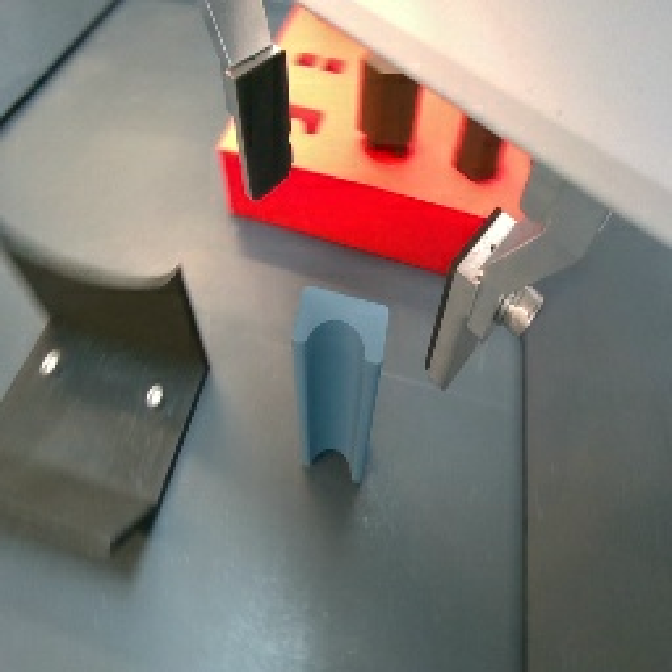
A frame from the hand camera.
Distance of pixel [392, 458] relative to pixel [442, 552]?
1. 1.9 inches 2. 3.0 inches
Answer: 1
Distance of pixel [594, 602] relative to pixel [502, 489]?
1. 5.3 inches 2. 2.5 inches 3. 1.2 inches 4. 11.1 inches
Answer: 2
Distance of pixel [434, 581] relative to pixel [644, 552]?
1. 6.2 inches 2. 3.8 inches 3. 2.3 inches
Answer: 2
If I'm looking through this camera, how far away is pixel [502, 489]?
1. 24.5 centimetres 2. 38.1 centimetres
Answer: 1
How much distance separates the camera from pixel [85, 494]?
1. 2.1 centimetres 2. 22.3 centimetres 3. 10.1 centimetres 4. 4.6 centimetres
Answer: 2
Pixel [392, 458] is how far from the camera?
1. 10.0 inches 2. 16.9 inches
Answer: 1
